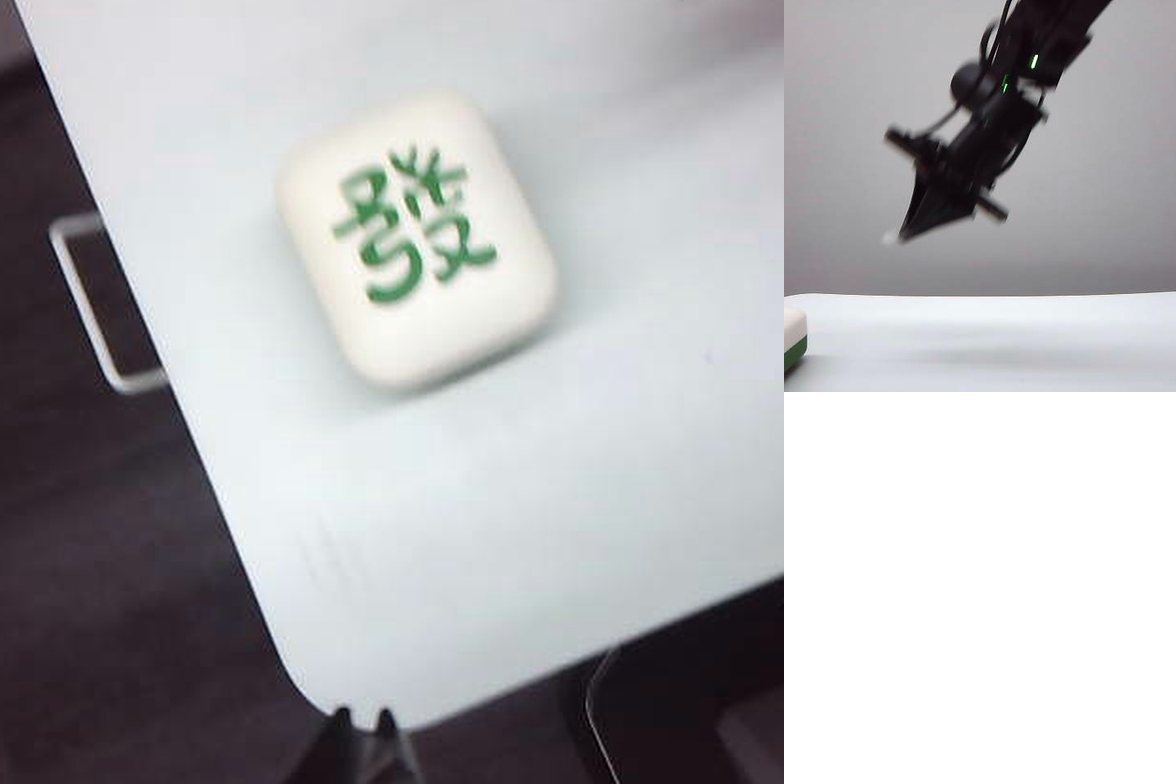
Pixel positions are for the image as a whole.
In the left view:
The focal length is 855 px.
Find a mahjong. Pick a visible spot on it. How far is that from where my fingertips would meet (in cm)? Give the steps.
Where the fingertips would meet: at (359, 740), depth ≈ 9.5 cm
Mahjong: at (418, 233), depth ≈ 30.3 cm
Forward = object depth − fingertip depth = 30.3 − 9.5 = 20.8 cm
Right of the fingertips ≈ 0.1 cm
Down from the fingertips ≈ -9.6 cm
Distance = √(forward² + right² + down²) = √(20.8² + 0.1² + (-9.6)²) = 22.9 cm
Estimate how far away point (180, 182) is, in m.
0.377
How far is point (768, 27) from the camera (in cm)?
36.5
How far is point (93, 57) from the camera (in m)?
0.386
